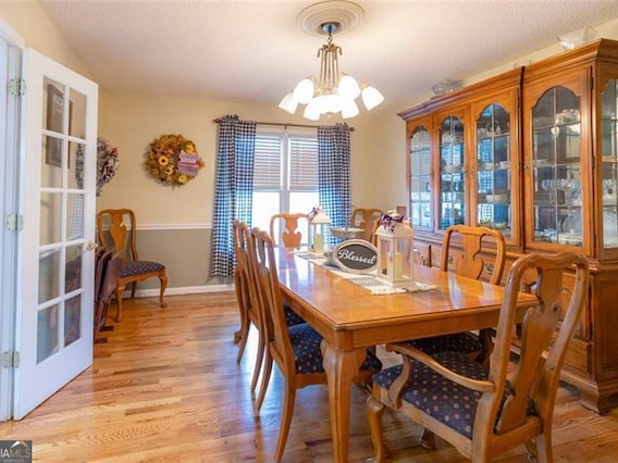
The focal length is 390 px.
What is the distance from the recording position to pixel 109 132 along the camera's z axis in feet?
14.7

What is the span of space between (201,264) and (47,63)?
2.96 m

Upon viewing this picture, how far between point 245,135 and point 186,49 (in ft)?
5.71

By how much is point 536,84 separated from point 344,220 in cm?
295

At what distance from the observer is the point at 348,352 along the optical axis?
141 cm

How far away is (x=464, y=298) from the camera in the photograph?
1.69 metres

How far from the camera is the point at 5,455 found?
1320 mm

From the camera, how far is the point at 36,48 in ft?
7.88

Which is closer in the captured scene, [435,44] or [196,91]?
[435,44]

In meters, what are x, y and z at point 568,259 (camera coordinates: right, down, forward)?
(0.78, 0.08, 1.18)

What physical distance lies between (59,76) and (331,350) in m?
2.27

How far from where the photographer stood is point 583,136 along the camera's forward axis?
7.39 feet

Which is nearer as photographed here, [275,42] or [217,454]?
[217,454]

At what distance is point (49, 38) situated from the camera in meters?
2.61

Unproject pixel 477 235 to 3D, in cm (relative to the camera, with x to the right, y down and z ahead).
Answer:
(95, 2, 221)

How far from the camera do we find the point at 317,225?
2.92 m

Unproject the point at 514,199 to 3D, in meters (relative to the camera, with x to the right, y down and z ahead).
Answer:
(1.43, -0.22, 2.71)

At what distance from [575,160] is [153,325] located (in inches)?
140

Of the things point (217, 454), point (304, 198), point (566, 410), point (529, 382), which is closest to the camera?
point (529, 382)

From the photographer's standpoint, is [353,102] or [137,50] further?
[137,50]

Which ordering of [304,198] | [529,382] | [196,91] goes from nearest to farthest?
[529,382], [196,91], [304,198]

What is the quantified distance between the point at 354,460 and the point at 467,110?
2622 mm

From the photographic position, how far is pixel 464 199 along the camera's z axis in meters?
3.20
